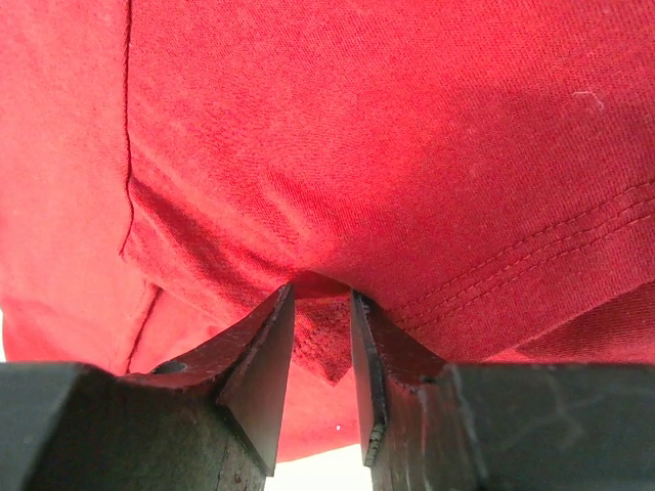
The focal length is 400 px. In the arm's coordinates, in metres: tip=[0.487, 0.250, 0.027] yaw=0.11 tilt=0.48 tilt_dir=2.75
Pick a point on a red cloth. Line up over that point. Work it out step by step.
Red cloth: at (444, 159)
Going straight down, the gripper lands at: (321, 293)
Gap right in the picture ≈ 0.035 m
Gap up in the picture ≈ 0.059 m
Picture right, in the arm's axes = (cos(yaw), sin(yaw)) = (cos(0.11), sin(0.11)) = (0.994, 0.110)
Picture up, in the arm's axes = (-sin(yaw), cos(yaw)) = (-0.110, 0.994)
Move = gap right × picture right + gap up × picture up = 0.035 × (0.994, 0.110) + 0.059 × (-0.110, 0.994) = (0.028, 0.062) m
Goal = tip + move = (0.487, 0.250) + (0.028, 0.062) = (0.515, 0.312) m
Distance to move = √(0.028² + 0.062²) = 0.068 m
Lined up to begin with (within 0.02 m)? 0.068 ≥ 0.02, so no
